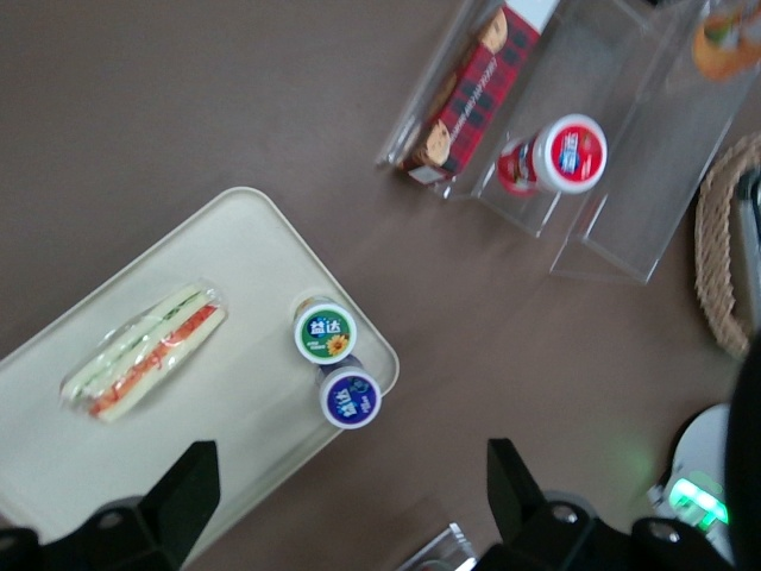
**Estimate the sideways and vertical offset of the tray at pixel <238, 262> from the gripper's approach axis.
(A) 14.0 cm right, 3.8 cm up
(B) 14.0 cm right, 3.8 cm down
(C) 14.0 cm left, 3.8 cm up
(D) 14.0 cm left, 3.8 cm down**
C

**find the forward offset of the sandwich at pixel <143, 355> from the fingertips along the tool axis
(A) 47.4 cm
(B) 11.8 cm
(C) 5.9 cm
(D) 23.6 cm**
D

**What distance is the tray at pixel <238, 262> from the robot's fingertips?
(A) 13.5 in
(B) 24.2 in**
A

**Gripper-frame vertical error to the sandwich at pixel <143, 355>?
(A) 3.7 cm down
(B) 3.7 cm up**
A

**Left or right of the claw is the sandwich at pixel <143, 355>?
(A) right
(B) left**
B

